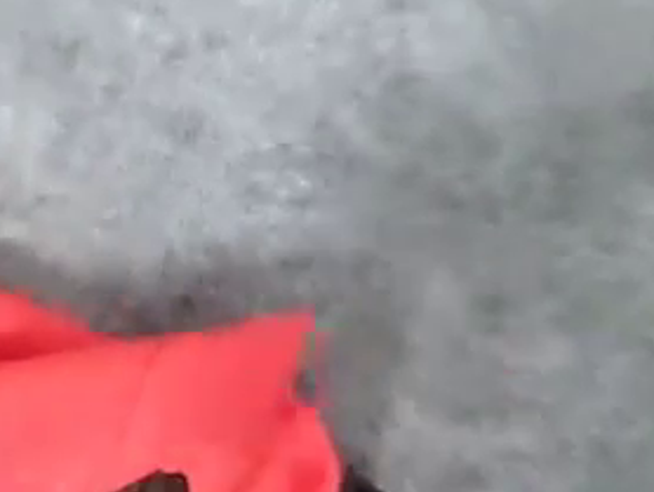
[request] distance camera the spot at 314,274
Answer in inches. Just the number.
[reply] 6.1
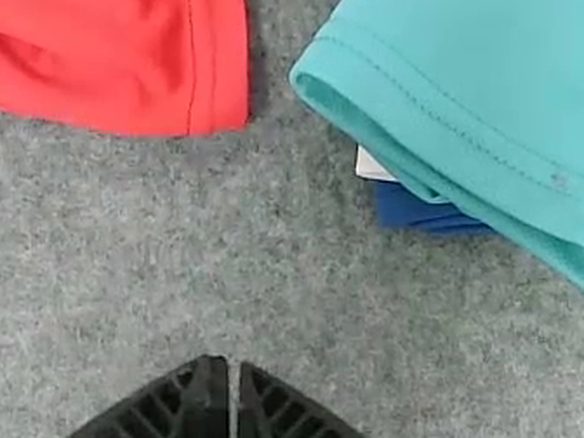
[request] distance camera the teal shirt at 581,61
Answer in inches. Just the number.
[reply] 7.8
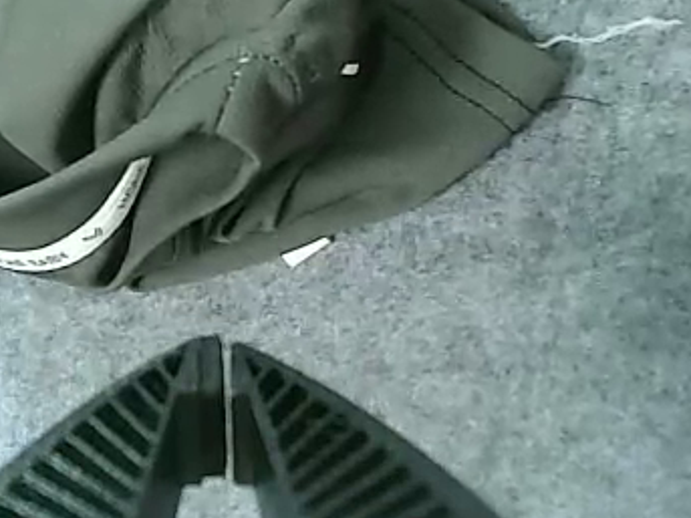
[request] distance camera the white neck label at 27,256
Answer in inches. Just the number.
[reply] 8.3
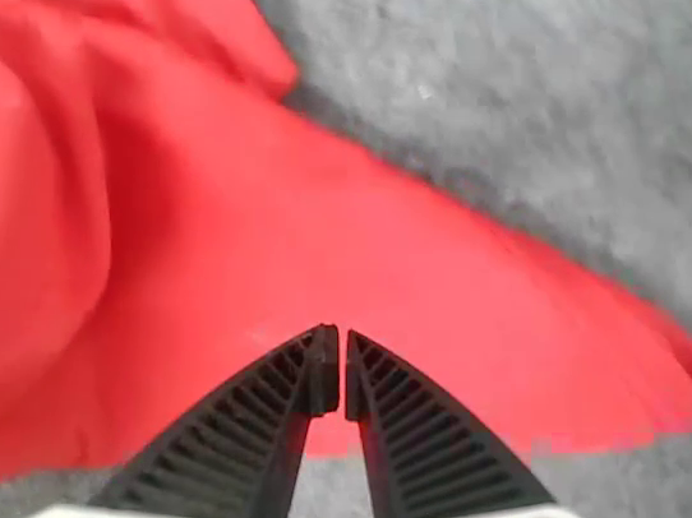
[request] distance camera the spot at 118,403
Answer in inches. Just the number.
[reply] 8.7
